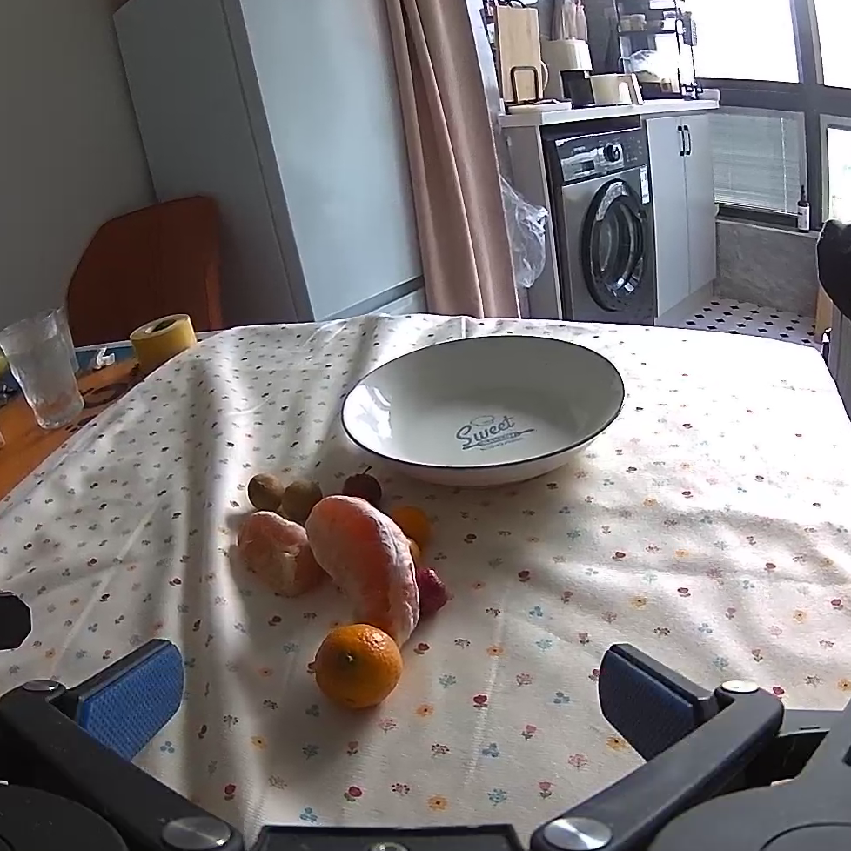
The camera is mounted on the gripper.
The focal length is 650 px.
Prompt: does moving the white plate at pixel (x=605, y=378) to the small whole orange at pixel (x=358, y=666) mean bringing it closer to the camera or farther from the camera?
Response: Closer.

Prompt: left or right: which way does the white plate at pixel (x=605, y=378) go to reach the red strawberry at pixel (x=432, y=589)?
Response: Left.

Prompt: The white plate at pixel (x=605, y=378) is fixed in place; which horizontal direction should the long peeled segment be shifted to reach it?
Response: Right.

Prompt: To get to the small whole orange at pixel (x=358, y=666), must the white plate at pixel (x=605, y=378) move right or left in the picture?
Response: Left.

